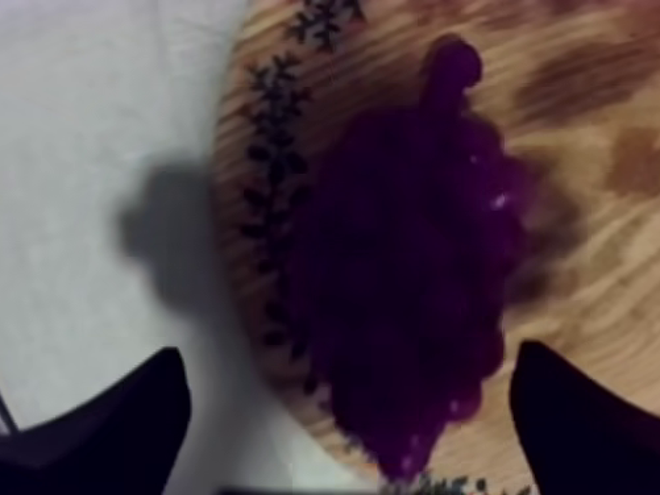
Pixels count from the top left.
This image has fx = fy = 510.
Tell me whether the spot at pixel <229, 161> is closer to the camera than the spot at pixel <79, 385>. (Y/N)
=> Y
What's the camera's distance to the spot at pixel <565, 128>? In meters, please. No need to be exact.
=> 0.16 metres
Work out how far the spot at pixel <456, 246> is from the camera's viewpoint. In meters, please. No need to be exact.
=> 0.12 metres
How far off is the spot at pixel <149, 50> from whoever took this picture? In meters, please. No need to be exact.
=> 0.15 metres
